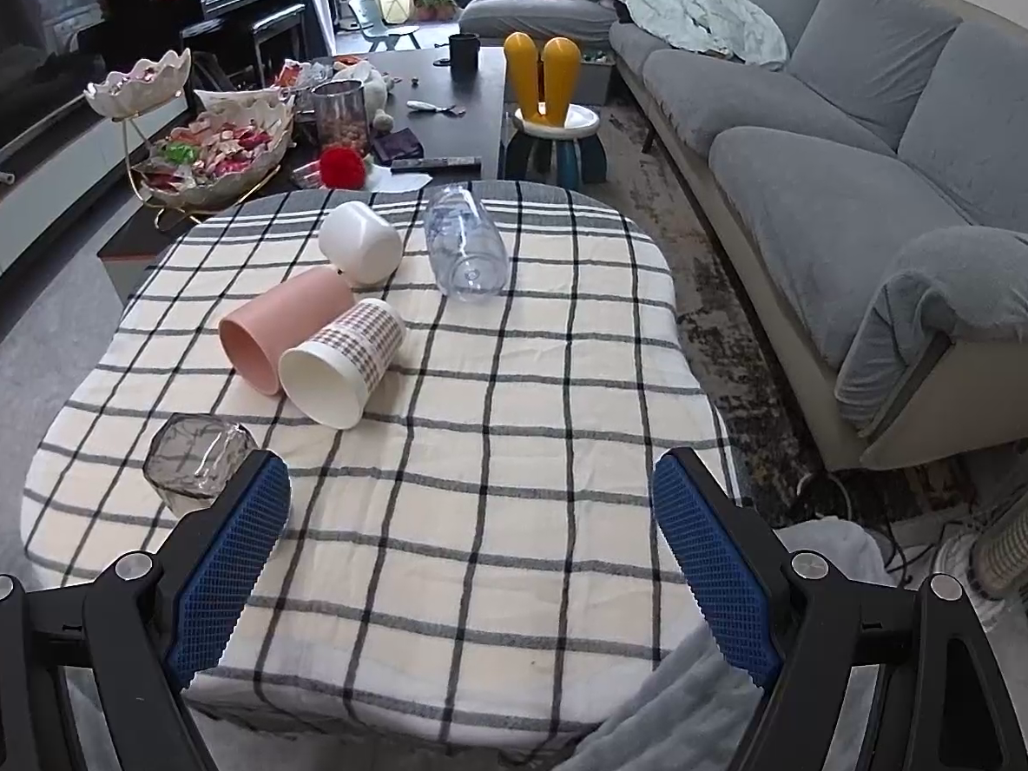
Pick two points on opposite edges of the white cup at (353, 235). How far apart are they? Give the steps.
Real size ≈ 8.4 cm
Edges: (330, 212), (390, 273)
Size in the image = √((390 − 330)² + (273 − 212)²) = 86 px
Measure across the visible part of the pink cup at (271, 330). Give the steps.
Real size ≈ 11.8 cm
Edges: (237, 371), (326, 265)
Size in the image = √((326 − 237)² + (371 − 265)²) = 138 px
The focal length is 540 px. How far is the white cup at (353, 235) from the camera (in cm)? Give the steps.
Depth = focal length × real size ÷ size in the image = 540 × 8.4 ÷ 86 = 52.7 cm
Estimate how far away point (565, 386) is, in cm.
41.6
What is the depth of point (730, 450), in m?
0.360
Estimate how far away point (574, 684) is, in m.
0.244
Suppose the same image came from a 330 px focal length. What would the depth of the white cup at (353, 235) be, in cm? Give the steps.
Depth = focal length × real size ÷ size in the image = 330 × 8.4 ÷ 86 = 32.2 cm
